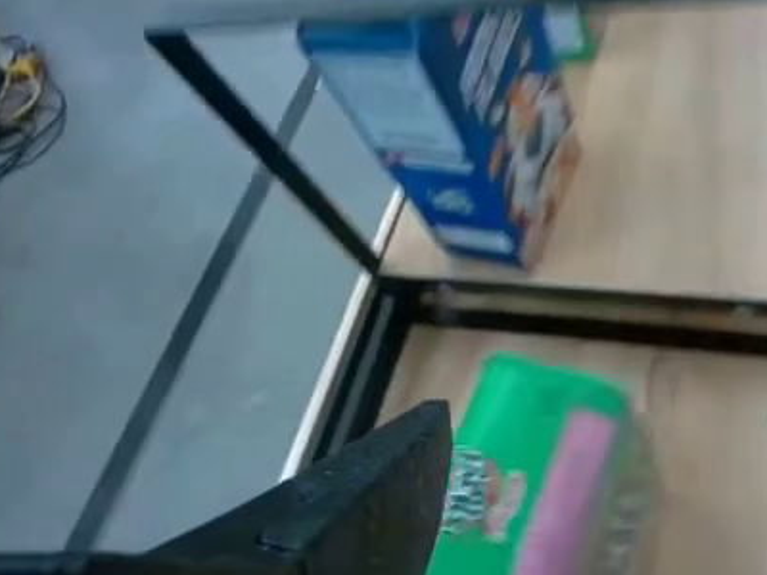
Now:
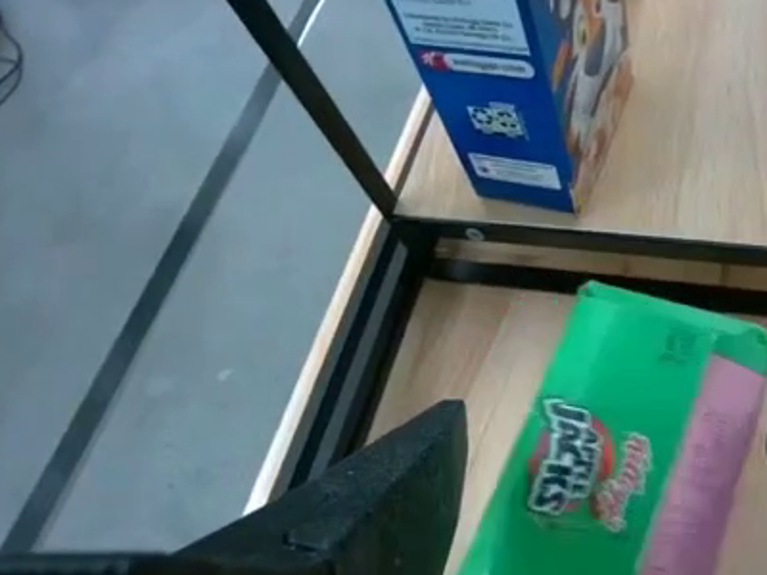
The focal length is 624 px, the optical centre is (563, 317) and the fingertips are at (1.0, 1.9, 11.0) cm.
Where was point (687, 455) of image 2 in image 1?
[551, 484]
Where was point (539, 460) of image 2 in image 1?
[449, 492]
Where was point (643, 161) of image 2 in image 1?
[590, 218]
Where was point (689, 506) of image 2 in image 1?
[551, 523]
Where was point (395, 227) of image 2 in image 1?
[382, 282]
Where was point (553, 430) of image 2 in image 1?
[458, 469]
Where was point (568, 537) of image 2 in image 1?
[465, 548]
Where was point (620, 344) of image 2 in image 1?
[506, 402]
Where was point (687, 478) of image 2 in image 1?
[551, 501]
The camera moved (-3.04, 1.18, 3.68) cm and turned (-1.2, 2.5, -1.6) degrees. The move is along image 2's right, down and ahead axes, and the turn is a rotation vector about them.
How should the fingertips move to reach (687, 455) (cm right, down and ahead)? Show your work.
Match in image 1: (551, 484)
Lens distortion: small
Corrected for the turn = (551, 484) rotated by (1.2, -2.5, 1.6) degrees = (519, 470)
Shift in x = 519 − 687 = -168 px
Pixels from centre = 519 − 563 = -44 px
Depth = (focal length × move right − pixels from centre × move ahead) ÷ shift = (624 × (-3.04) − (-44) × 3.68) ÷ (-168) = (-1896.96 − (-161.92)) ÷ (-168) = -1735.04 ÷ (-168) = 10.3 cm
Right of the camera = (x − centre x) × depth ÷ focal length = (687 − 563) × 10.3 ÷ 624 = 2.0 cm
Down from the camera = (y − centre y) × depth ÷ focal length = (455 − 317) × 10.3 ÷ 624 = 2.3 cm
From the fingertips = (right, down, depth) − fingertips = (2.0, 2.3, 10.3) − (1.0, 1.9, 11.0) = (1.0, 0.4, -0.7) cm
If I closed now, would that point be between the fingertips? yes
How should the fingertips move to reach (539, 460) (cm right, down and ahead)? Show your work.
Match in image 1: (449, 492)
Lens distortion: small
Corrected for the turn = (449, 492) rotated by (1.2, -2.5, 1.6) degrees = (417, 476)
Shift in x = 417 − 539 = -122 px
Pixels from centre = 417 − 563 = -146 px
Depth = (focal length × move right − pixels from centre × move ahead) ÷ shift = (624 × (-3.04) − (-146) × 3.68) ÷ (-122) = (-1896.96 − (-537.28)) ÷ (-122) = -1359.68 ÷ (-122) = 11.1 cm
Right of the camera = (x − centre x) × depth ÷ focal length = (539 − 563) × 11.1 ÷ 624 = -0.4 cm
Down from the camera = (y − centre y) × depth ÷ focal length = (460 − 317) × 11.1 ÷ 624 = 2.5 cm
From the fingertips = (right, down, depth) − fingertips = (-0.4, 2.5, 11.1) − (1.0, 1.9, 11.0) = (-1.4, 0.6, 0.1) cm
If I closed now, would that point be between the fingertips? yes
